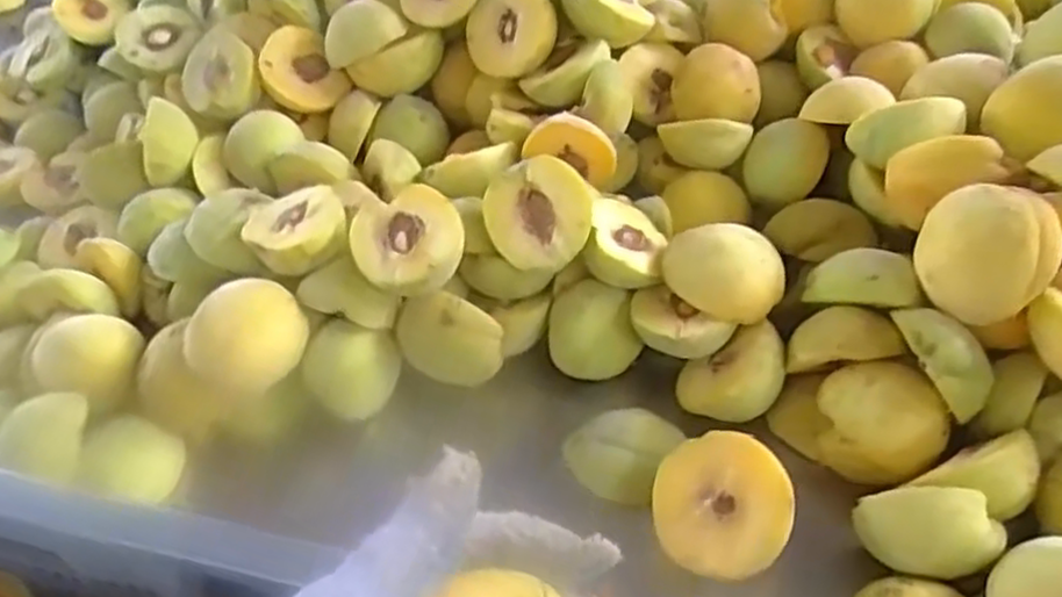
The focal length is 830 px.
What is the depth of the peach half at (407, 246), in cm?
46.4
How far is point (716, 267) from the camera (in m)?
0.445
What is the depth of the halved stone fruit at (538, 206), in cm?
47.8
